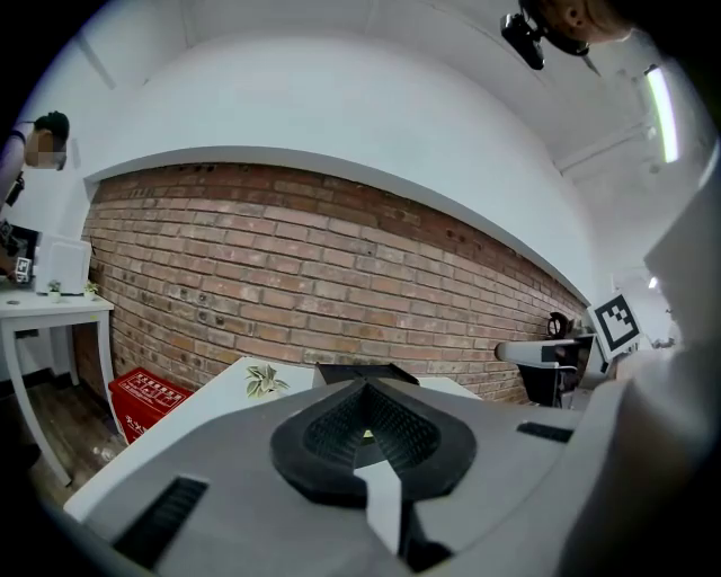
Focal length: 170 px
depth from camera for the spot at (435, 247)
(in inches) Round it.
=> 26 inches
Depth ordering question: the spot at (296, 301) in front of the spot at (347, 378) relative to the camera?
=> no
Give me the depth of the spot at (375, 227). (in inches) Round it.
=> 24 inches
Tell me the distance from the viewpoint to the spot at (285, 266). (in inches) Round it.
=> 21 inches
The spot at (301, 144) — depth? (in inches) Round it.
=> 17 inches
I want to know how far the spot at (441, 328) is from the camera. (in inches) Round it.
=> 26 inches
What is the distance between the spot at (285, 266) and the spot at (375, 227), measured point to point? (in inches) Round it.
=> 14 inches
